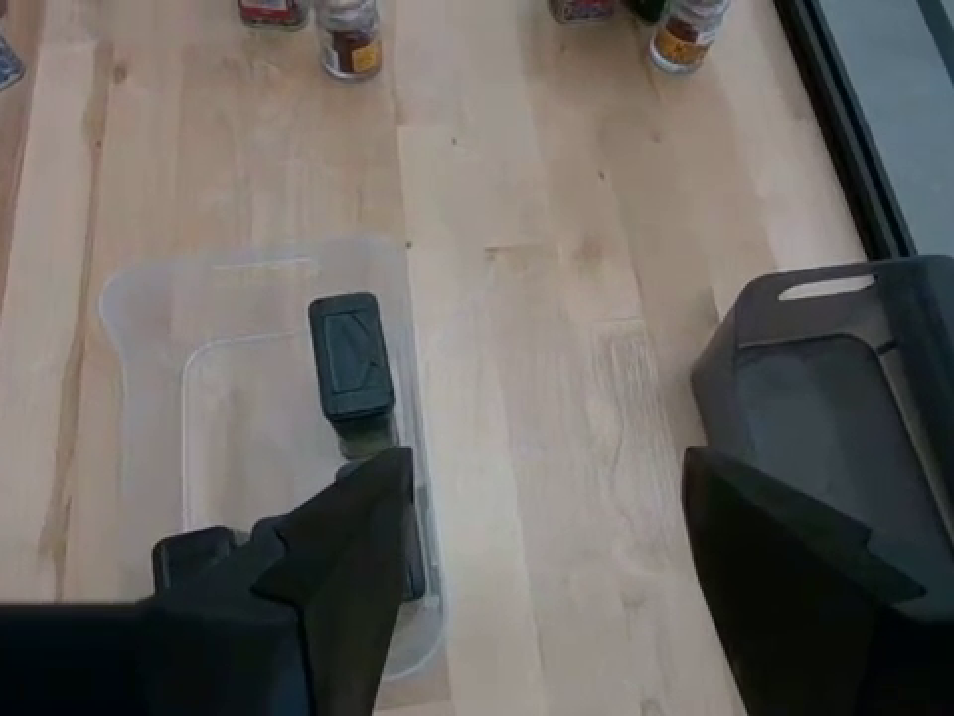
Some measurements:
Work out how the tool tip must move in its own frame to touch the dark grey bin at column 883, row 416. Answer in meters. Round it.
0.23 to the right, 0.11 down and 0.25 forward
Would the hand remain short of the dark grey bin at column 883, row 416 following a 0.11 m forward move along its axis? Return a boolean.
True
